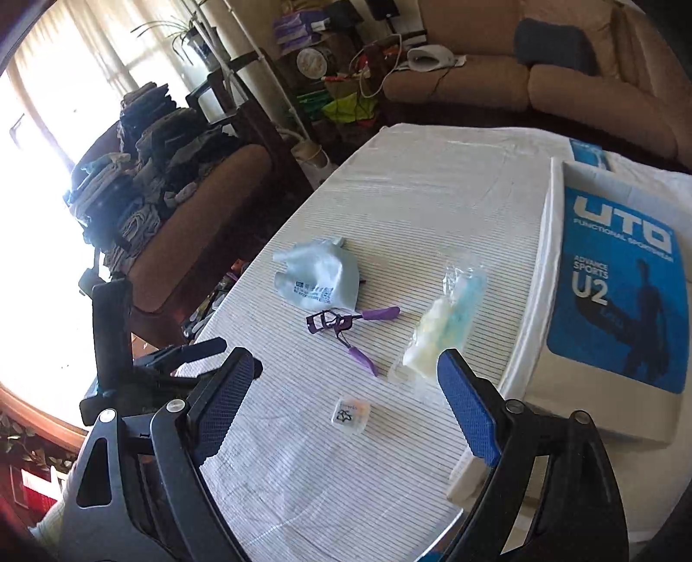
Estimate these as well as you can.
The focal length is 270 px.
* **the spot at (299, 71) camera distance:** 136.7 centimeters
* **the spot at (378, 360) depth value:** 26.9 centimeters
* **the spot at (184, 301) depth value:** 78.4 centimeters
